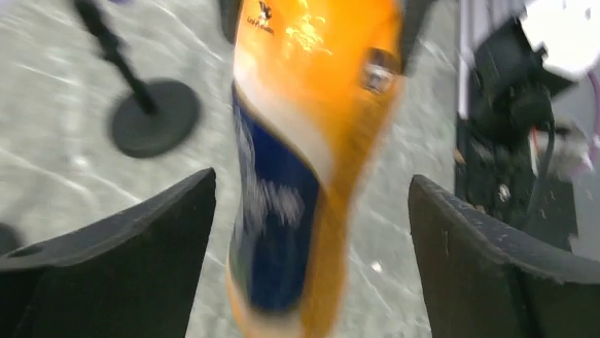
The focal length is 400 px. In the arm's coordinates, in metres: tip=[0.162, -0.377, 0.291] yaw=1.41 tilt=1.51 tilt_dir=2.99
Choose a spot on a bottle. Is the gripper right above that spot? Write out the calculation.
Bottle: at (319, 79)
Spot straight below the gripper: (312, 182)
Offset right in the image ≈ 0.005 m
Offset up in the image ≈ 0.005 m
Image right, in the arm's axes = (cos(yaw), sin(yaw)) = (cos(1.41), sin(1.41)) = (0.160, 0.987)
Image up, in the arm's axes = (-sin(yaw), cos(yaw)) = (-0.987, 0.160)
Move = offset right × image right + offset up × image up = 0.005 × (0.160, 0.987) + 0.005 × (-0.987, 0.160) = (-0.004, 0.006) m
New position = tip + move = (0.162, -0.377) + (-0.004, 0.006) = (0.158, -0.371) m
Length of the move = √((-0.004)² + 0.006²) = 0.007 m
Lined up (within 0.02 m)? 0.007 < 0.02, so yes
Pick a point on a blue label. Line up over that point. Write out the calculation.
Blue label: at (271, 242)
Spot straight below the gripper: (312, 182)
Offset right in the image ≈ -0.015 m
Offset up in the image ≈ -0.018 m
Image right, in the arm's axes = (cos(yaw), sin(yaw)) = (cos(1.41), sin(1.41)) = (0.160, 0.987)
Image up, in the arm's axes = (-sin(yaw), cos(yaw)) = (-0.987, 0.160)
Move = offset right × image right + offset up × image up = -0.015 × (0.160, 0.987) + (-0.018) × (-0.987, 0.160) = (0.015, -0.018) m
New position = tip + move = (0.162, -0.377) + (0.015, -0.018) = (0.177, -0.395) m
Length of the move = √(0.015² + (-0.018)²) = 0.023 m
Lined up to begin with (within 0.02 m)? 0.023 ≥ 0.02, so no
